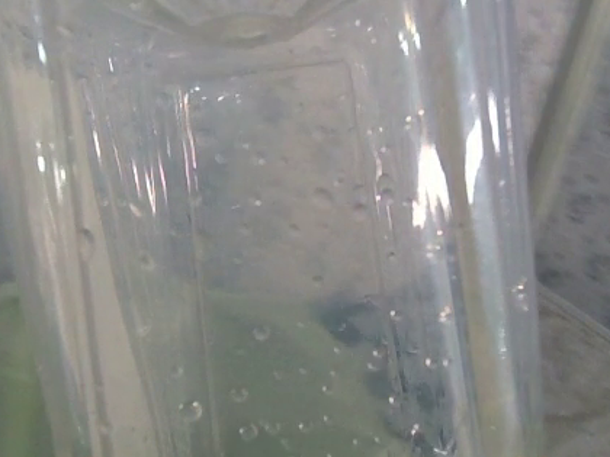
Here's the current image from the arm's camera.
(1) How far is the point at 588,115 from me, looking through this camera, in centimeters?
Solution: 74.5 centimeters
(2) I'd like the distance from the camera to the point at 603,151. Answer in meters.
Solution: 0.740 meters
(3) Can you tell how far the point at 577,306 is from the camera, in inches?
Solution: 32.6 inches
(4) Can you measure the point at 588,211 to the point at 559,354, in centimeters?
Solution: 21.6 centimeters
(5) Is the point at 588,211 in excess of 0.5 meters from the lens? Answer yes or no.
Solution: yes
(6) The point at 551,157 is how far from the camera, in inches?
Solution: 31.1 inches
